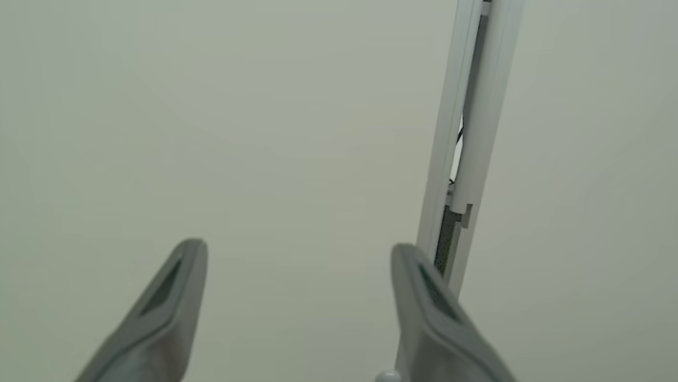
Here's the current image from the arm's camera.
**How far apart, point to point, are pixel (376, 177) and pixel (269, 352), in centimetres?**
29.4 centimetres.

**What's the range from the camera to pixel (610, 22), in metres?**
0.592 metres.

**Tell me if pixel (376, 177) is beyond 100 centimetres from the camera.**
Nope.

